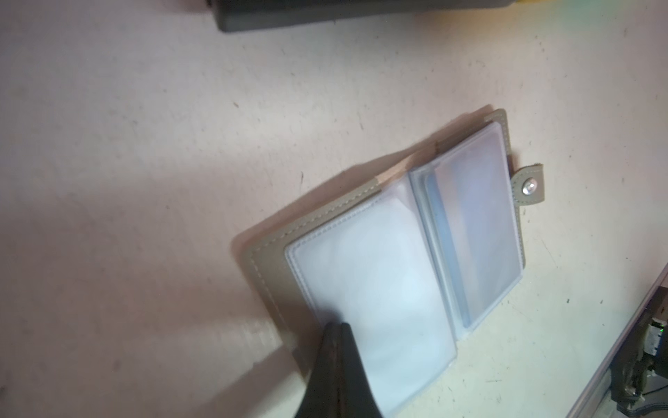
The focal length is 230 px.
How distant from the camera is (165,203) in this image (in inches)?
2.76

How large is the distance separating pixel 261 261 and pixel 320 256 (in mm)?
22

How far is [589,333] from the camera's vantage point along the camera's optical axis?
0.240m

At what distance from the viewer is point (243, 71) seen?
0.248 ft

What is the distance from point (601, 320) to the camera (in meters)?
0.255

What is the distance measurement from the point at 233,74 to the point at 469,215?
0.390ft

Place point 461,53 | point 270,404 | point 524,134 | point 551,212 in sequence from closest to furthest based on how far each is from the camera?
point 270,404
point 461,53
point 524,134
point 551,212

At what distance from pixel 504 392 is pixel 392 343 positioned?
0.136 m

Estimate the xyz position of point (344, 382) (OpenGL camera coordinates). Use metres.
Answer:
(0.003, -0.047, -0.066)

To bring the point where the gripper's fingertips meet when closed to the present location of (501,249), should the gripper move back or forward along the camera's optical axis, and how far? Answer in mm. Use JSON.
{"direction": "forward", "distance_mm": 43}

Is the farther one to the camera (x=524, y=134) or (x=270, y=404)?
(x=524, y=134)

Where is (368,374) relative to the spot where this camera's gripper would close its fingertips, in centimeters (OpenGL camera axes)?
(1.5, -2.2, -1.2)

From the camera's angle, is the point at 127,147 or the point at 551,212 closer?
the point at 127,147

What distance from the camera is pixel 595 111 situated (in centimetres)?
20.4

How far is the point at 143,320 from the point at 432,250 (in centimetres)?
11.5

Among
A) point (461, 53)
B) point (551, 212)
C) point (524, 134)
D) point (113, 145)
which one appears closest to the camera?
point (113, 145)

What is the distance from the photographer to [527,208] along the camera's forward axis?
16.5 cm

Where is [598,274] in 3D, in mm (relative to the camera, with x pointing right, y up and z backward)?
(269, -66, -238)

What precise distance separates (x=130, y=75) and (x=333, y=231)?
0.075 m

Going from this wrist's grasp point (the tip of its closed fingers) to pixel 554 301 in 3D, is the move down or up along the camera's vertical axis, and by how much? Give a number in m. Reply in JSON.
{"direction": "down", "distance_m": 0.025}

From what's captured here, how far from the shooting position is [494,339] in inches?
6.31

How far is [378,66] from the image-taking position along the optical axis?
98 mm

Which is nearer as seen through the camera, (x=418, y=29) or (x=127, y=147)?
(x=127, y=147)

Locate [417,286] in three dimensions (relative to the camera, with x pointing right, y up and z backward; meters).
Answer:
(0.039, -0.036, -0.110)

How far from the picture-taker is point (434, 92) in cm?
11.5

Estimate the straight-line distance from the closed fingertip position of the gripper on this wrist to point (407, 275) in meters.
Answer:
0.041
